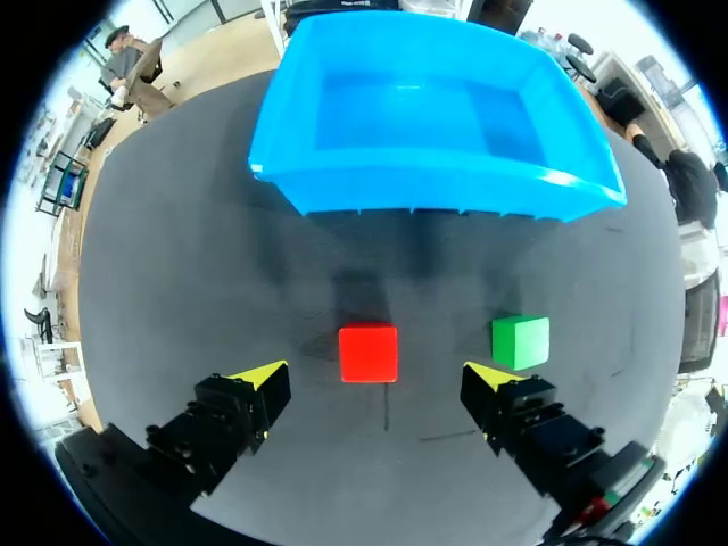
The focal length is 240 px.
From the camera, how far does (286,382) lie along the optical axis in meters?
0.097

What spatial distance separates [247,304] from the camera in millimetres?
145

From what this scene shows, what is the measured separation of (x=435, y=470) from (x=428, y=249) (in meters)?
0.168

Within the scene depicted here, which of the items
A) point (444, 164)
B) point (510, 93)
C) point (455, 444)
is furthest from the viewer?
point (510, 93)

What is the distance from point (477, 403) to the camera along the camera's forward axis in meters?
0.081

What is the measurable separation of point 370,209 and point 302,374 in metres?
0.117

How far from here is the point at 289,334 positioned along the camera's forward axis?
0.475 feet

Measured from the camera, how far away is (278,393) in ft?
0.289

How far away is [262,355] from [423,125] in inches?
8.12

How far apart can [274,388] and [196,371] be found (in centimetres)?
11.4

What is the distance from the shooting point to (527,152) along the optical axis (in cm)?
15.8

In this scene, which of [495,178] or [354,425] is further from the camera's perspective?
[354,425]

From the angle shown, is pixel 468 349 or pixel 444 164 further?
pixel 468 349

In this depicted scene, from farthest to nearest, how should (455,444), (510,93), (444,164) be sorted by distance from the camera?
(510,93) > (455,444) > (444,164)

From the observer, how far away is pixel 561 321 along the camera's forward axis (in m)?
0.149

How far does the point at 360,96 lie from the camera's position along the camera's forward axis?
0.517 feet

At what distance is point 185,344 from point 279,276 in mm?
101

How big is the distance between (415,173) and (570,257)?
16.2 centimetres

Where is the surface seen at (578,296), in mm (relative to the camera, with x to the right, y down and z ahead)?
(176, 16, 151)

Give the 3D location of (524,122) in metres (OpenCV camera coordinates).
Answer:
(0.146, -0.152, 0.162)

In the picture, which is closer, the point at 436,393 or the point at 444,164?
the point at 444,164

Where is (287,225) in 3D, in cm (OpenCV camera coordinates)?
(-5.9, -3.5, 15.2)

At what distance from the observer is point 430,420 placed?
0.464 feet
